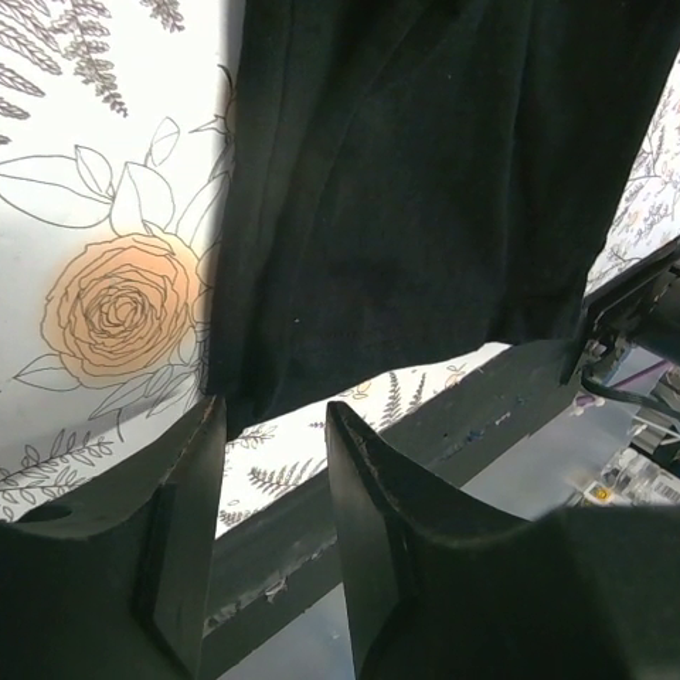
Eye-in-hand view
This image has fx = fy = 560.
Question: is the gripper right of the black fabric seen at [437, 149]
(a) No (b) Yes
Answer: (a) No

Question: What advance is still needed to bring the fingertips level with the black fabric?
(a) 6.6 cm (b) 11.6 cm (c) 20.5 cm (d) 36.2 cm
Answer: (a) 6.6 cm

